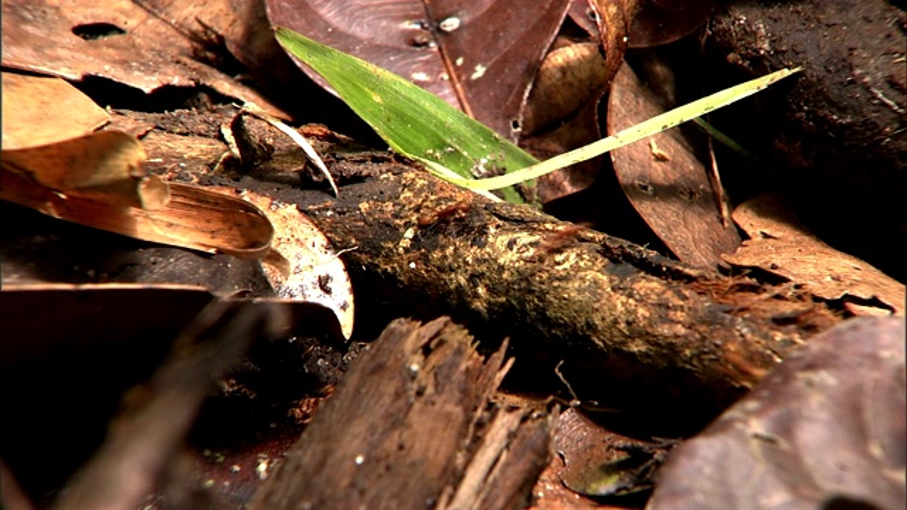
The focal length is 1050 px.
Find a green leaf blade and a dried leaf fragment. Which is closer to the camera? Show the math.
Green leaf blade: pixel (410, 115), depth ~ 27.6 cm
Dried leaf fragment: pixel (305, 261), depth ~ 23.8 cm
Depths: 23.8 < 27.6
Closer to the camera: dried leaf fragment
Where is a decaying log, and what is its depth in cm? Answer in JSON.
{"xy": [539, 281], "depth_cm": 23.2}
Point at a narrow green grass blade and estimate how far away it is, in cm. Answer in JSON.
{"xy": [632, 133], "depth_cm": 26.5}
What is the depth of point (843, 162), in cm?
26.7
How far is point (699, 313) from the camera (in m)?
0.217
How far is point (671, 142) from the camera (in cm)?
29.6
